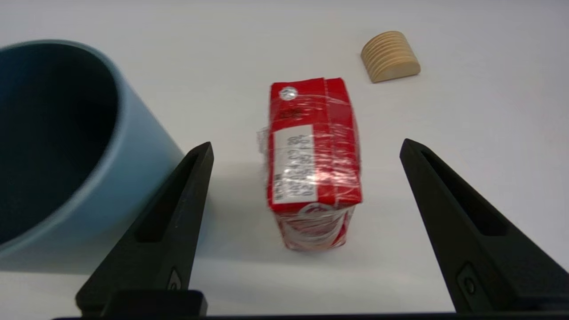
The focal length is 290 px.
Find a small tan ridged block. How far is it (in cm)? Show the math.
Pixel: (388, 56)
Edge pixels: (365, 67), (410, 49)
Size in the image = sqrt((410 - 365)**2 + (67 - 49)**2) = 48 px
Real size ~ 3.4 cm
Depth = focal length * real size / size in the image = 290 * 3.4 / 48 = 20.5 cm
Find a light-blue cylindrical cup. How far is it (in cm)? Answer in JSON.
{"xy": [91, 154], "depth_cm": 14.3}
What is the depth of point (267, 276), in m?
0.162
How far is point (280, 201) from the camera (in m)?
0.091
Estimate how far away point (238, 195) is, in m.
0.183
